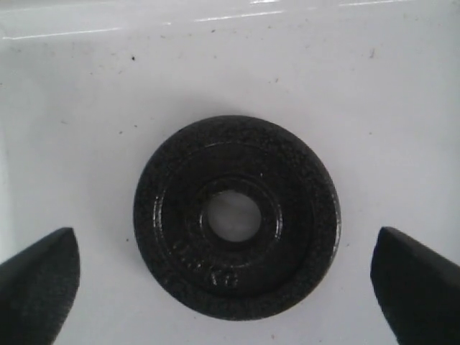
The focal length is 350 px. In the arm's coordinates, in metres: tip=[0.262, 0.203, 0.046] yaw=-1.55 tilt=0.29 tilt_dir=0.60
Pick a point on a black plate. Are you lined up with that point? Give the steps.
Black plate: pixel (236, 216)
Going straight down, the gripper lands at: (242, 212)
Gap right in the image ≈ -0.003 m
Gap up in the image ≈ -0.002 m
Image right, in the arm's axes = (cos(yaw), sin(yaw)) = (cos(-1.55), sin(-1.55)) = (0.021, -1.000)
Image up, in the arm's axes = (-sin(yaw), cos(yaw)) = (1.000, 0.021)
Move = gap right × image right + gap up × image up = -0.003 × (0.021, -1.000) + (-0.002) × (1.000, 0.021) = (-0.002, 0.003) m
Goal = tip + move = (0.262, 0.203) + (-0.002, 0.003) = (0.260, 0.206) m
Distance to move = √((-0.002)² + 0.003²) = 0.004 m
Lined up (within 0.02 m)? 0.004 < 0.02, so yes
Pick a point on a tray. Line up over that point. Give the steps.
Tray: pixel (359, 72)
Going straight down, the gripper lands at: (242, 212)
Gap right in the image ≈ 0.049 m
Gap up in the image ≈ 0.066 m
Image right, in the arm's axes = (cos(yaw), sin(yaw)) = (cos(-1.55), sin(-1.55)) = (0.021, -1.000)
Image up, in the arm's axes = (-sin(yaw), cos(yaw)) = (1.000, 0.021)
Move = gap right × image right + gap up × image up = 0.049 × (0.021, -1.000) + 0.066 × (1.000, 0.021) = (0.067, -0.048) m
Goal = tip + move = (0.262, 0.203) + (0.067, -0.048) = (0.329, 0.155) m
Distance to move = √(0.067² + (-0.048)²) = 0.082 m
Lined up already (within 0.02 m)? 0.082 ≥ 0.02, so no
